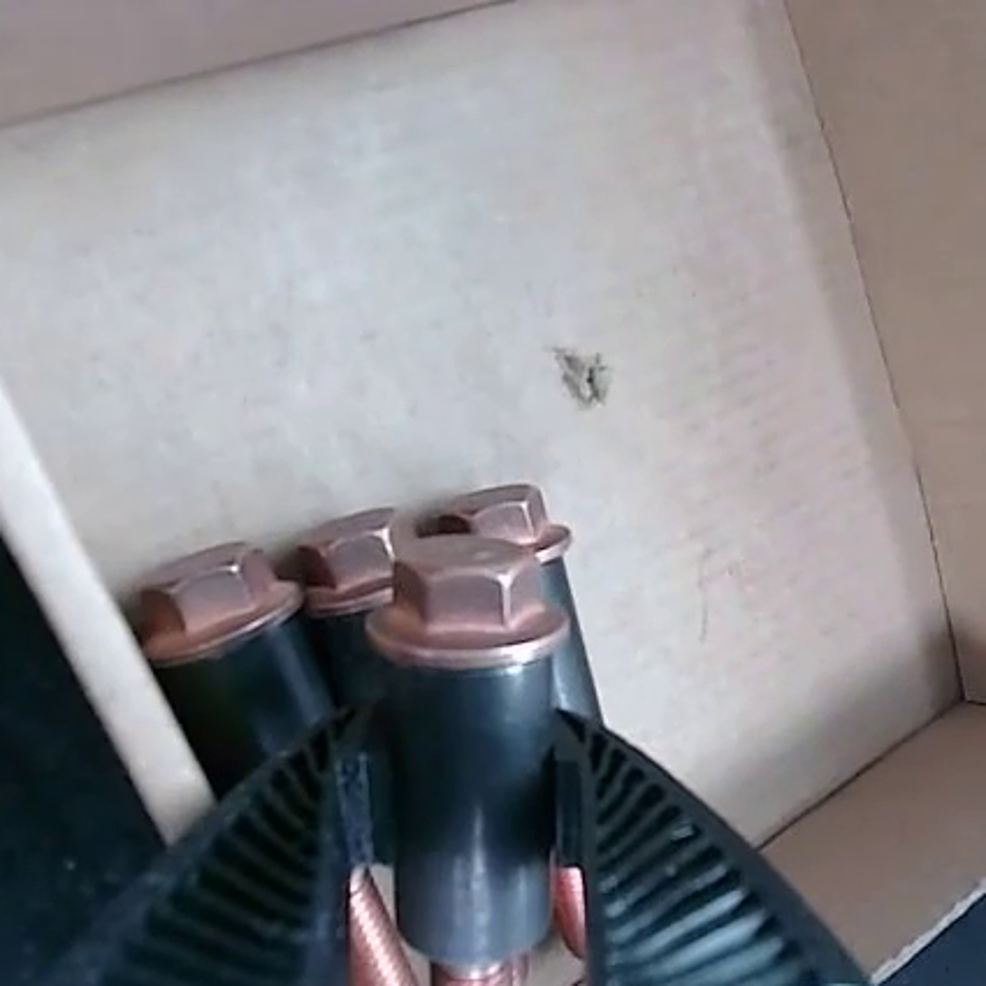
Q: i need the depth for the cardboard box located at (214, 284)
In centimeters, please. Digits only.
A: 14.7
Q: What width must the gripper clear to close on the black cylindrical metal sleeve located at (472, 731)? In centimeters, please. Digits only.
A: 1.7
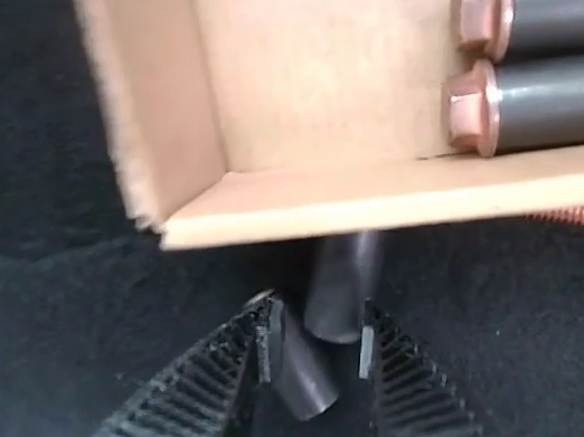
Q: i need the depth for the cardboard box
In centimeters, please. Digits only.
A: 14.3
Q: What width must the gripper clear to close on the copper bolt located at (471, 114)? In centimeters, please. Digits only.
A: 1.3
